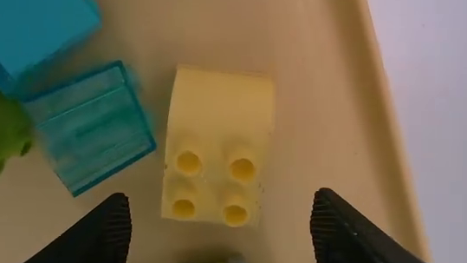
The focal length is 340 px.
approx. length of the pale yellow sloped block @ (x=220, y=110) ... 49 millimetres
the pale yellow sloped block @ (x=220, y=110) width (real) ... 32 millimetres
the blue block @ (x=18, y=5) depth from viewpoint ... 89 millimetres
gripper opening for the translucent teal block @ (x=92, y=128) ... 32 millimetres
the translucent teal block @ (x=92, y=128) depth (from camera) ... 106 millimetres
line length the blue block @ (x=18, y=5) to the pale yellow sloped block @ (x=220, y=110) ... 63 millimetres
